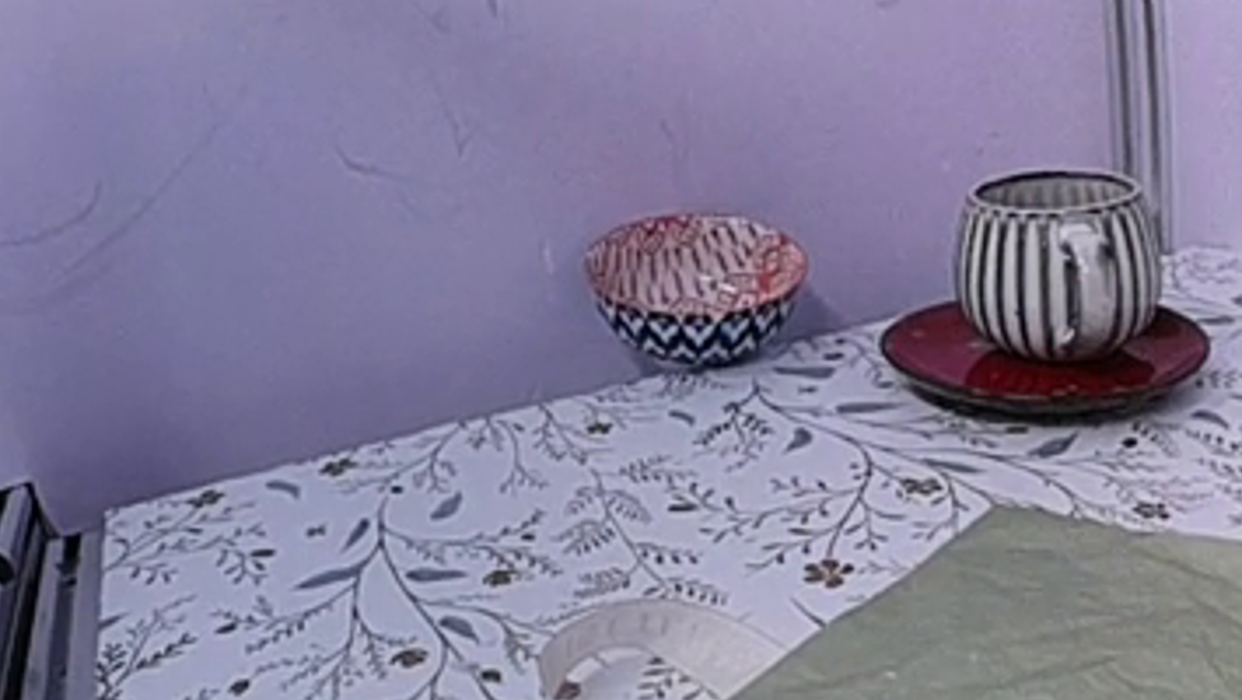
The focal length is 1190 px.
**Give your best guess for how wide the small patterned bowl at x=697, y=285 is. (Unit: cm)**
10.3

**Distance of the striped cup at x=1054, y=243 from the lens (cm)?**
47.3

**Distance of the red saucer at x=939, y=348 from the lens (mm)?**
540

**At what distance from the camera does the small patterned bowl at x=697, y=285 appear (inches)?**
24.4

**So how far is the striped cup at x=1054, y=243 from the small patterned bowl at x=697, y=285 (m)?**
0.199

